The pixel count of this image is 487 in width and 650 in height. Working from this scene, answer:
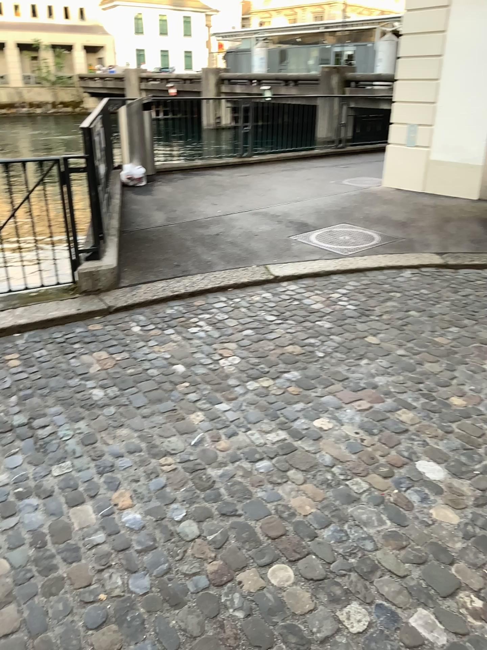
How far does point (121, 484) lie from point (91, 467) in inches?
7.8

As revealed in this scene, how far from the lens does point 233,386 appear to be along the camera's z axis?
2943 mm

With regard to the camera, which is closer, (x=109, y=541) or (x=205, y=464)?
(x=109, y=541)

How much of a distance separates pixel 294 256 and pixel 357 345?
70.5 inches

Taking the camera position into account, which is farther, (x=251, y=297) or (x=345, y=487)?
(x=251, y=297)

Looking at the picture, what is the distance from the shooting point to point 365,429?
2516mm

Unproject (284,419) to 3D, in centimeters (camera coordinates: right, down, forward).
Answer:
(19, 46, 262)

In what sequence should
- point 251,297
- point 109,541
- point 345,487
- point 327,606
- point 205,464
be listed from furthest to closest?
point 251,297 > point 205,464 > point 345,487 > point 109,541 > point 327,606

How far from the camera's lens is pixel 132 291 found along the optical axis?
4.27 m

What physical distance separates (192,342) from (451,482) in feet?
6.07

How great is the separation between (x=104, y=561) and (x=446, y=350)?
2309 mm

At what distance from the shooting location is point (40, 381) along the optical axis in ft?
10.0

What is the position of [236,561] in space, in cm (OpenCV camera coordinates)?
(-3, 80, 182)

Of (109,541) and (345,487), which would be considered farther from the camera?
(345,487)

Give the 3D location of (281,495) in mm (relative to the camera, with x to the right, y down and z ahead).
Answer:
(145, 672, 2117)

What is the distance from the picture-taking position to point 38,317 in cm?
389

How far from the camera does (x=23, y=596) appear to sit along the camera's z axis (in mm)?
1717

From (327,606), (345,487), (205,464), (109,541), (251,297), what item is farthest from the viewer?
(251,297)

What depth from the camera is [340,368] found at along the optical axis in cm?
309

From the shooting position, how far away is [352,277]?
464 cm

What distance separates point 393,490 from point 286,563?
22.3 inches

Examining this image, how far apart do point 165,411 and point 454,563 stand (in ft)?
4.88

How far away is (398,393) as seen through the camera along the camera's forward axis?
9.21 ft
